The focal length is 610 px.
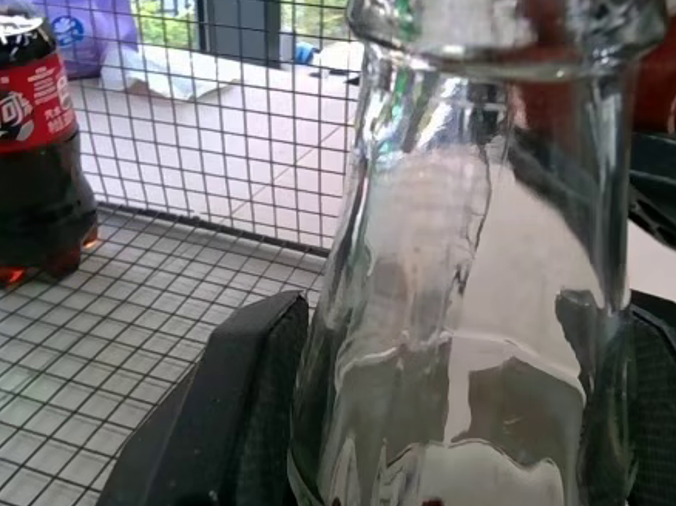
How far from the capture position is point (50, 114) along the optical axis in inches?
10.22

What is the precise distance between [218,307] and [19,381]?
3.32 inches

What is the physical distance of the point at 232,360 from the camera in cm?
7.5

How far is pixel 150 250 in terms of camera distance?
327mm

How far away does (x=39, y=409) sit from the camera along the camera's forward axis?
231 millimetres

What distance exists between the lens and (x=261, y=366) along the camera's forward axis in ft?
0.246

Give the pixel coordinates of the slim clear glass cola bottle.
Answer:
(479,281)

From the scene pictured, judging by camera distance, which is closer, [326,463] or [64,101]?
[326,463]

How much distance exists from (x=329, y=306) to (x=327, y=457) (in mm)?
18

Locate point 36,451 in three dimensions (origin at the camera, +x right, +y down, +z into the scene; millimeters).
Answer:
(-102, 68, 214)

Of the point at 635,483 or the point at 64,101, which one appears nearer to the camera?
the point at 635,483

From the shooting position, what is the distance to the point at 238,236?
13.45 inches

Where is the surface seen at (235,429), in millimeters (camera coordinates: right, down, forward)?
(-11, 19, 66)

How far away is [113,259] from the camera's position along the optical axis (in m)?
0.318

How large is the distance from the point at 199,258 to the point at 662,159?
0.266 m

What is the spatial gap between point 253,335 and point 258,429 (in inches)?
0.52

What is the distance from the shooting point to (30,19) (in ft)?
0.834

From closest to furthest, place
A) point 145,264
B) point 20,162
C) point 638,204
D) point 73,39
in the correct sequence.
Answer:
point 638,204 → point 20,162 → point 145,264 → point 73,39
